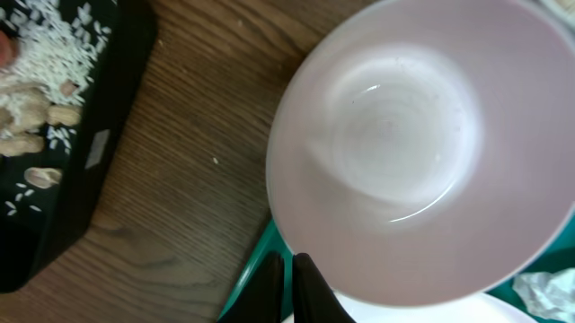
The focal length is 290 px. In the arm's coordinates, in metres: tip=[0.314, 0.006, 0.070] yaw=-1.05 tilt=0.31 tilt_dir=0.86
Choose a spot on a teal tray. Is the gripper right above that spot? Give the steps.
Teal tray: pixel (555, 260)
Where the gripper would land: (300, 199)
Gap right in the image ~ 0.137 m
Gap up in the image ~ -0.026 m
Image right, in the arm's axes = (cos(yaw), sin(yaw)) = (cos(-1.05), sin(-1.05)) = (0.498, -0.867)
Image up, in the arm's axes = (-sin(yaw), cos(yaw)) = (0.867, 0.498)
Move = gap right * image right + gap up * image up = 0.137 * (0.498, -0.867) + (-0.026) * (0.867, 0.498) = (0.046, -0.132) m
Goal = tip + move = (0.314, 0.006) + (0.046, -0.132) = (0.360, -0.126) m
Distance to move = sqrt(0.046**2 + (-0.132)**2) = 0.140 m
Lined up (within 0.02 m)? 0.140 >= 0.02, so no
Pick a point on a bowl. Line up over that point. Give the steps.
Bowl: pixel (420, 170)
Where the gripper would land: (300, 199)
Gap right in the image ~ 0.064 m
Gap up in the image ~ 0.020 m
Image right, in the arm's axes = (cos(yaw), sin(yaw)) = (cos(-1.05), sin(-1.05)) = (0.498, -0.867)
Image up, in the arm's axes = (-sin(yaw), cos(yaw)) = (0.867, 0.498)
Move = gap right * image right + gap up * image up = 0.064 * (0.498, -0.867) + 0.020 * (0.867, 0.498) = (0.049, -0.046) m
Goal = tip + move = (0.314, 0.006) + (0.049, -0.046) = (0.363, -0.040) m
Distance to move = sqrt(0.049**2 + (-0.046)**2) = 0.067 m
Lined up already (within 0.02 m)? 0.067 >= 0.02, so no
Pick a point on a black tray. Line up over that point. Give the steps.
Black tray: pixel (57, 225)
Where the gripper would land: (300, 199)
Gap right in the image ~ -0.127 m
Gap up in the image ~ -0.011 m
Image right, in the arm's axes = (cos(yaw), sin(yaw)) = (cos(-1.05), sin(-1.05)) = (0.498, -0.867)
Image up, in the arm's axes = (-sin(yaw), cos(yaw)) = (0.867, 0.498)
Move = gap right * image right + gap up * image up = -0.127 * (0.498, -0.867) + (-0.011) * (0.867, 0.498) = (-0.073, 0.105) m
Goal = tip + move = (0.314, 0.006) + (-0.073, 0.105) = (0.241, 0.111) m
Distance to move = sqrt((-0.073)**2 + 0.105**2) = 0.128 m
Lined up already (within 0.02 m)? 0.128 >= 0.02, so no
